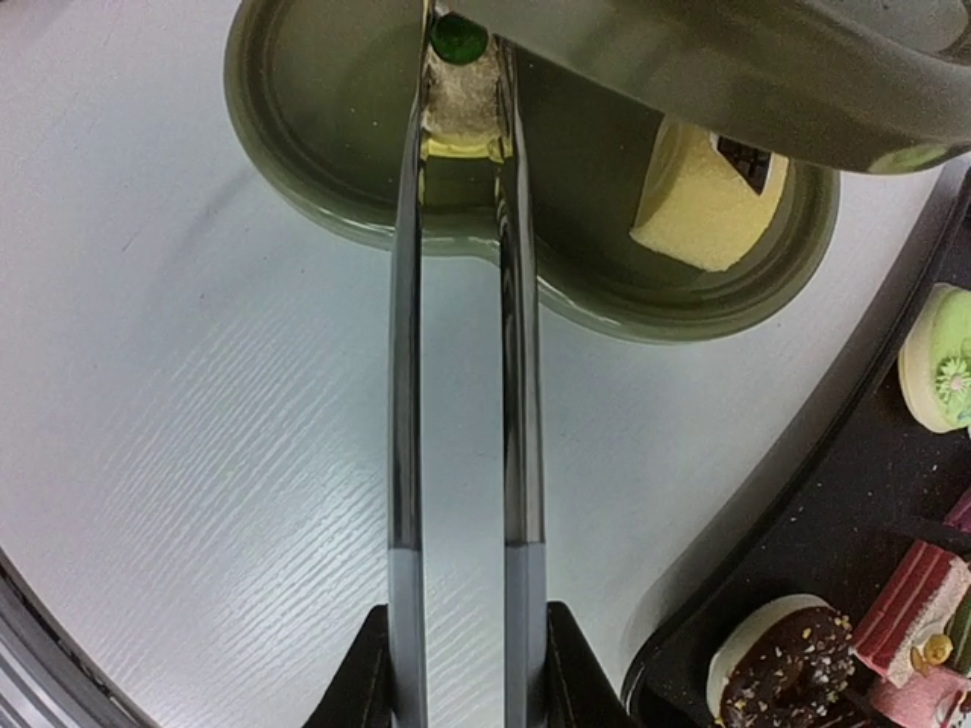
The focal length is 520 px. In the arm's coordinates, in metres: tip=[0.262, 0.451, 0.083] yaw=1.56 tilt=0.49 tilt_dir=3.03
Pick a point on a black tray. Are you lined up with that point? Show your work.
Black tray: pixel (877, 484)
Spot straight below the gripper: (459, 519)
Offset right in the picture ≈ 0.193 m
Offset up in the picture ≈ -0.004 m
Picture right, in the arm's axes = (cos(yaw), sin(yaw)) = (cos(1.56), sin(1.56)) = (0.011, 1.000)
Picture up, in the arm's axes = (-sin(yaw), cos(yaw)) = (-1.000, 0.011)
Move = offset right × picture right + offset up × picture up = 0.193 × (0.011, 1.000) + (-0.004) × (-1.000, 0.011) = (0.006, 0.193) m
Goal = tip + move = (0.262, 0.451) + (0.006, 0.193) = (0.268, 0.644) m
Length of the move = √(0.006² + 0.193²) = 0.193 m
Lined up (within 0.02 m)? 0.193 ≥ 0.02, so no
